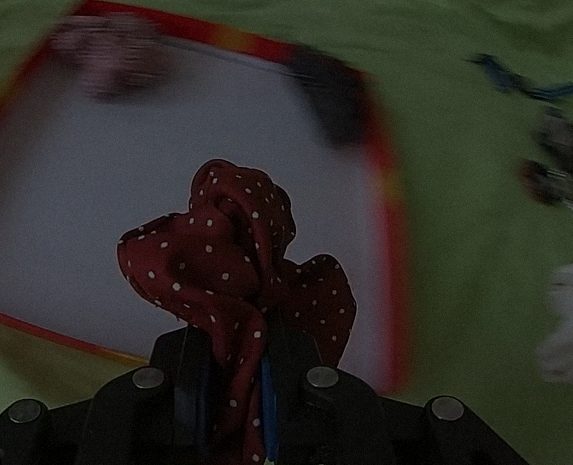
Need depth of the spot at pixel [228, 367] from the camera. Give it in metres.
about 0.092 meters
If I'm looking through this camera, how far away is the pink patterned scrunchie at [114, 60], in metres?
about 0.239 meters
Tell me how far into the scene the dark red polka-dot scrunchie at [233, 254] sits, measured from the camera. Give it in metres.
about 0.100 meters
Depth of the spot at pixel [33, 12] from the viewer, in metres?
about 0.271 meters
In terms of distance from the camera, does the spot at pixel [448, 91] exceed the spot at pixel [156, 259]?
yep
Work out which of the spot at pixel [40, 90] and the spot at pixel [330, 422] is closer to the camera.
the spot at pixel [330, 422]
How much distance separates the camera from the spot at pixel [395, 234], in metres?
about 0.246 meters
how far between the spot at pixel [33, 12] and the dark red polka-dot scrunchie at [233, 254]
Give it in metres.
about 0.339 meters
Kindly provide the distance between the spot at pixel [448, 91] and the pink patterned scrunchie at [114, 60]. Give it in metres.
about 0.344 meters
